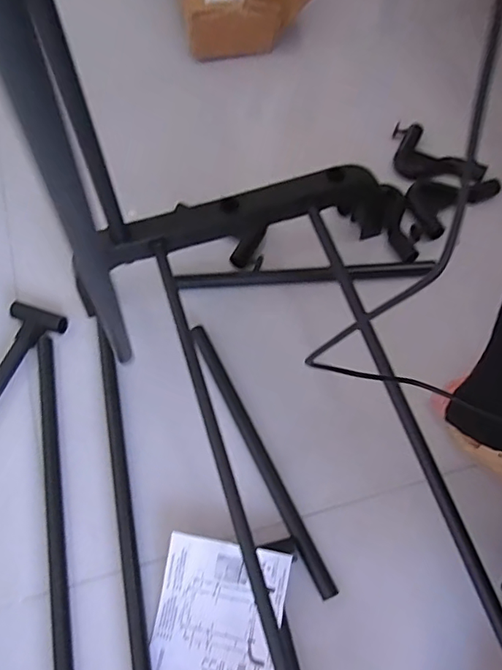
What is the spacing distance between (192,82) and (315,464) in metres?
0.738

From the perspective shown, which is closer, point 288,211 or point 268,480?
point 268,480

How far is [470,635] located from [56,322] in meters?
0.655

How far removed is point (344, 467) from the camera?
0.605m

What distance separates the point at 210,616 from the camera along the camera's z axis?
514 millimetres

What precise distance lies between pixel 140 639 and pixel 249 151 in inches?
35.23

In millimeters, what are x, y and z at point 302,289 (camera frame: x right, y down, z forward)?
(74, -62, 732)

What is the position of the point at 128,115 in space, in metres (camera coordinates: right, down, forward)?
(-0.224, -0.392, 0.964)

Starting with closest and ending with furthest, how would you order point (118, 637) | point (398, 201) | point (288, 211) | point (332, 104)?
1. point (118, 637)
2. point (288, 211)
3. point (398, 201)
4. point (332, 104)

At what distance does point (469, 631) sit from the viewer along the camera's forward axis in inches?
21.42

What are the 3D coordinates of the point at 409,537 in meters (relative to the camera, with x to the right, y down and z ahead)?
(0.191, 0.243, 0.576)

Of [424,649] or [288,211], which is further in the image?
[288,211]

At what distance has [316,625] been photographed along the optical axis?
52.9 centimetres

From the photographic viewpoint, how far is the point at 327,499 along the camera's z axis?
583 mm

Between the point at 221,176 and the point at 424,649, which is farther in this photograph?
the point at 221,176

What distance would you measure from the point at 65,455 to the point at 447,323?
1.958 ft

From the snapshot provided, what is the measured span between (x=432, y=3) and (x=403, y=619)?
1.004m

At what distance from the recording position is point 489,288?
2.624ft

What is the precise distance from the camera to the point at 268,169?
1084 mm

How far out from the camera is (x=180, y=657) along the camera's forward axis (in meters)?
0.501

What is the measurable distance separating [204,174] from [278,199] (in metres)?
0.447

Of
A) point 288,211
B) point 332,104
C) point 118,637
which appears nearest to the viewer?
point 118,637

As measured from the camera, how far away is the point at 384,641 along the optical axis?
1.757 ft
